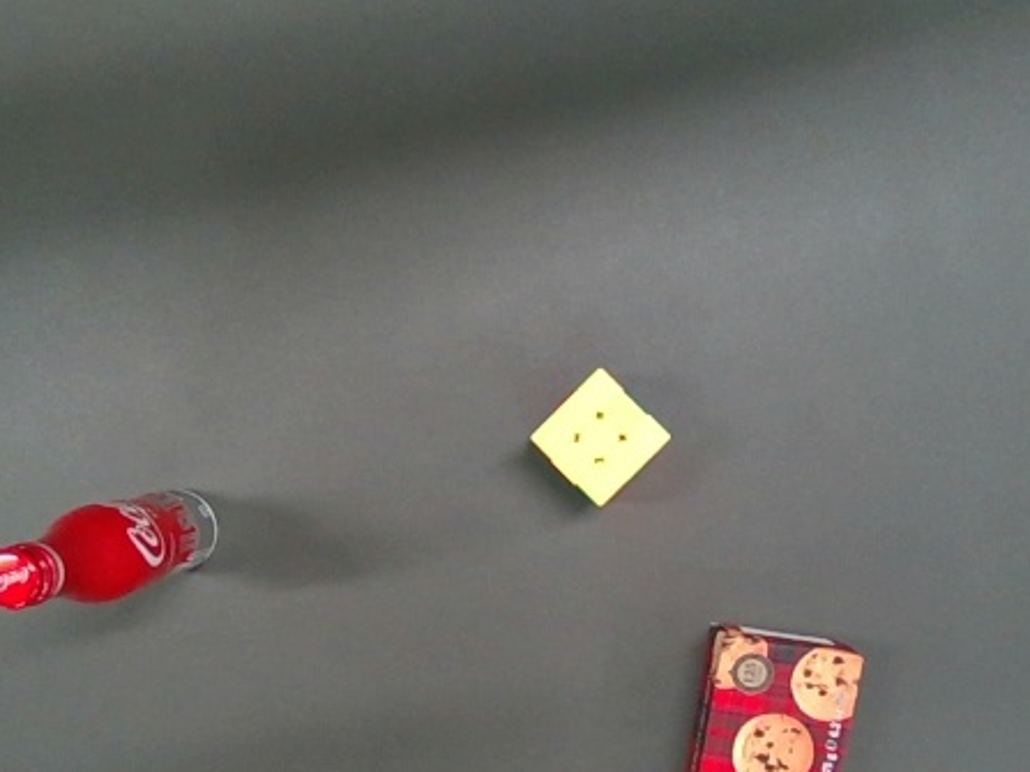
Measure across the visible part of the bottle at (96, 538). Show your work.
True size ≈ 5.1 cm
Edges: (90, 504), (107, 600)
Size in the image = √((107 − 90)² + (600 − 504)²) = 97 px
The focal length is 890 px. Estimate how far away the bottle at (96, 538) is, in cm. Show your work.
Distance = focal length × true size / size in the image = 890 × 5.1 / 97 = 46.8 cm
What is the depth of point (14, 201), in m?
0.555
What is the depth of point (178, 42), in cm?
54.2
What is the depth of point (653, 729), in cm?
57.1
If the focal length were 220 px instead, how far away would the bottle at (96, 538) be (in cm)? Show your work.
Distance = focal length × true size / size in the image = 220 × 5.1 / 97 = 11.6 cm
